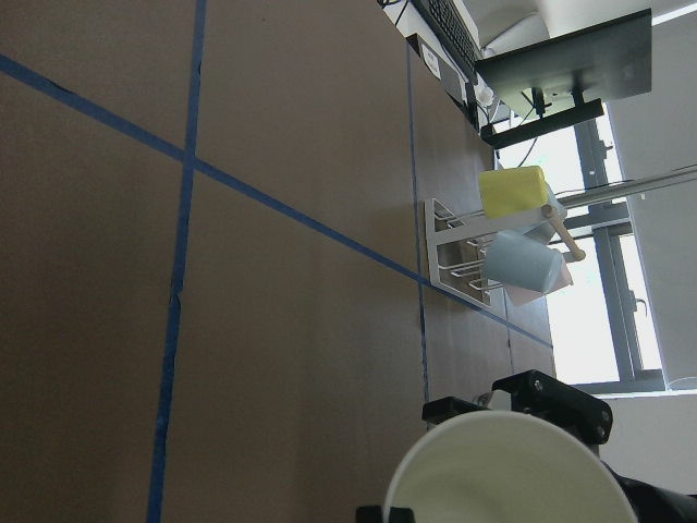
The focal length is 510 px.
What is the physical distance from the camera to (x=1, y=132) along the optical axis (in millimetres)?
266

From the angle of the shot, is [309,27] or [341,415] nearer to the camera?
[341,415]

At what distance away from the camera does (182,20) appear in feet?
1.295

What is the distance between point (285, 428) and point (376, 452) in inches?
5.73

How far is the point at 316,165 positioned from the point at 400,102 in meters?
0.281

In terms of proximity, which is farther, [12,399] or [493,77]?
[493,77]

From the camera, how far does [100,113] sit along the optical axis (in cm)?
31.8

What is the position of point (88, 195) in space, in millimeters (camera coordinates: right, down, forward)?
(-155, -41, 302)

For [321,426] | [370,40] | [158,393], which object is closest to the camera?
[158,393]

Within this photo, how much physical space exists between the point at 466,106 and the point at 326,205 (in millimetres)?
883

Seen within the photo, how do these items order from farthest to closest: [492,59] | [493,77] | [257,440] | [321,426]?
[493,77] → [492,59] → [321,426] → [257,440]

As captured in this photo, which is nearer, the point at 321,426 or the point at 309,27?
the point at 321,426

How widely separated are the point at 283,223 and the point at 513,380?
0.249 meters

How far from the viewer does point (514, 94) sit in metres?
1.178

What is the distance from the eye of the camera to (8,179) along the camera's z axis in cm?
26.5

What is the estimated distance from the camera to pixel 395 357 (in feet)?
1.937

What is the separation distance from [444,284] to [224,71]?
0.434m

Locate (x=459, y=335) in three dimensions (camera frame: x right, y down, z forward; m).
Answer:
(0.168, 0.108, 0.772)

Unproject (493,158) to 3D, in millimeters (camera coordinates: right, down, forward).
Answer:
(328, -240, 1149)

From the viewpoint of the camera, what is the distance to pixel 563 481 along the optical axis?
0.223m

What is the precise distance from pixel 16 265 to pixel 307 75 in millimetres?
364

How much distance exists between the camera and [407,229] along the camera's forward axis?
27.02 inches

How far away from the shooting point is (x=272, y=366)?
0.410 m
